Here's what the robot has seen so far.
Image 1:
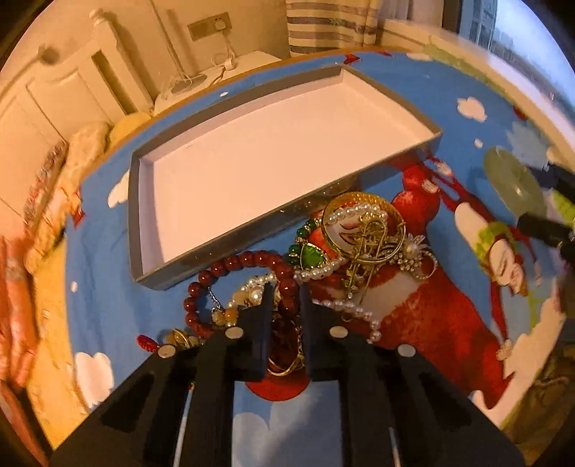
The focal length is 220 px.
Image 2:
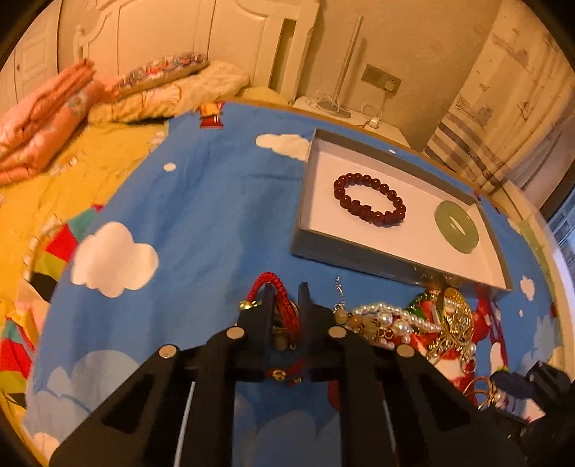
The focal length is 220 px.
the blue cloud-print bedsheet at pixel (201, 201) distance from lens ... 7.1 inches.
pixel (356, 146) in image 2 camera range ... 10.1 inches.
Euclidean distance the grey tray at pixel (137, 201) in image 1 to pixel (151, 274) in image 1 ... 3.6 inches.
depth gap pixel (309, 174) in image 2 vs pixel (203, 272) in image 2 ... 3.2 inches.
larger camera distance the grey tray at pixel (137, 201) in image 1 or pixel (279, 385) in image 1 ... The grey tray at pixel (137, 201) in image 1.
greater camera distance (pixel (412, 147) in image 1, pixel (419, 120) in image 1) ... Pixel (419, 120) in image 1.
